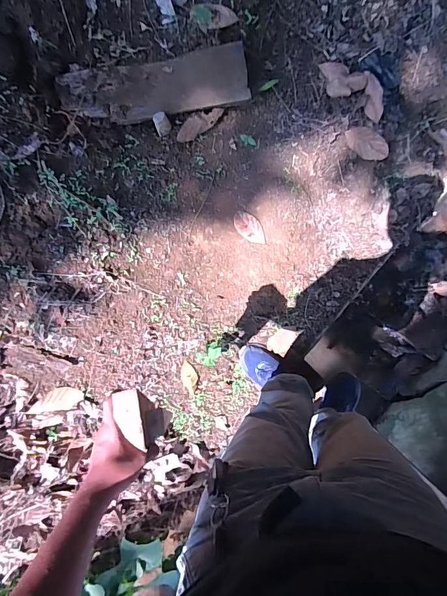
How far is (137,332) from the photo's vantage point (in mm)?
1139

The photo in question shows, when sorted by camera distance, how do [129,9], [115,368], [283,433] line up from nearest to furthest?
[283,433] < [129,9] < [115,368]

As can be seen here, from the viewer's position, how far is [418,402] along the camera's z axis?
1.762m

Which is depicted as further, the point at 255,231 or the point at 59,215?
the point at 255,231

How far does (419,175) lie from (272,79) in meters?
0.584

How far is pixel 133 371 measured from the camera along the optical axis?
1.186m

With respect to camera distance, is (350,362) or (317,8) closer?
(317,8)

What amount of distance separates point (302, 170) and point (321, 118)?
0.455ft

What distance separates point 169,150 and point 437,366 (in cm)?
156.1

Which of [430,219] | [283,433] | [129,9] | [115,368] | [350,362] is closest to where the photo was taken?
[283,433]

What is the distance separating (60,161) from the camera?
0.895 metres

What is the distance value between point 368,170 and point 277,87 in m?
0.361

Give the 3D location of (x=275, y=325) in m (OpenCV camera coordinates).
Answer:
(0.178, 0.093, 1.294)

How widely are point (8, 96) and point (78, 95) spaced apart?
0.145 meters

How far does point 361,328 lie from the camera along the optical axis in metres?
1.964

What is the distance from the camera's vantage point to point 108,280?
104.5 cm

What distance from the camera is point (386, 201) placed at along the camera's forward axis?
1222 mm

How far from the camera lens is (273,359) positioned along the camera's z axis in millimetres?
1247

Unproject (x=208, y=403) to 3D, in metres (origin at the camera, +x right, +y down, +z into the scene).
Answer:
(-0.054, 0.377, 1.336)

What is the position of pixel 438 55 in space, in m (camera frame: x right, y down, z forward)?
(0.575, -0.646, 1.003)

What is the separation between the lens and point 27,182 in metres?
0.883

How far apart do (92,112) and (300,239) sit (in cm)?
67.3
